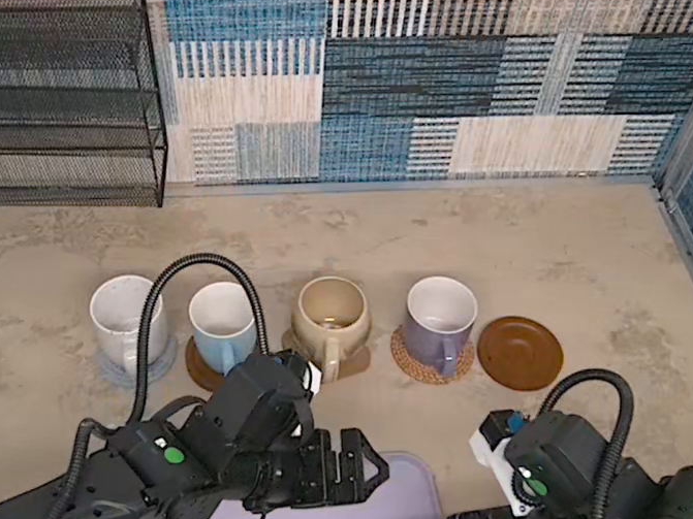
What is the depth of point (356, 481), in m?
0.684
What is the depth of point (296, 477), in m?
0.693
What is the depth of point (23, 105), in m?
1.136
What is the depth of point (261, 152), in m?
1.218
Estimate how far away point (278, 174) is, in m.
1.248
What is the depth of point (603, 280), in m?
1.113
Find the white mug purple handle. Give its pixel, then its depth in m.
(440, 311), 1.015 m
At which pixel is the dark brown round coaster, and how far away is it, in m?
(524, 355), 1.029 m
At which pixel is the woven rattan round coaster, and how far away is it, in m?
(420, 370), 1.012 m
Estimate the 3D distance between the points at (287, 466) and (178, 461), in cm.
13.4
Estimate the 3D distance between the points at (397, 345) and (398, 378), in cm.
5.0
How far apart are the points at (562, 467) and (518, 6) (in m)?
0.686
